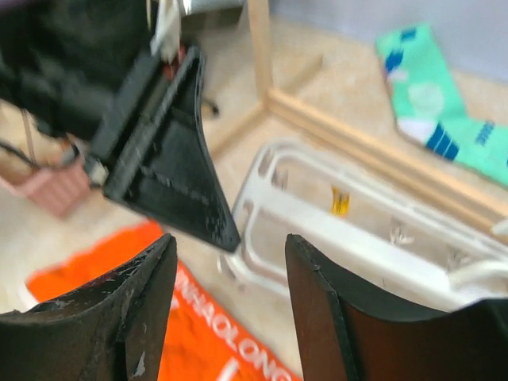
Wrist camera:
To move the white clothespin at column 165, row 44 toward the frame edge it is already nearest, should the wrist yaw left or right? Right
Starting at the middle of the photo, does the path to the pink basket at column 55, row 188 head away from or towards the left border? Towards
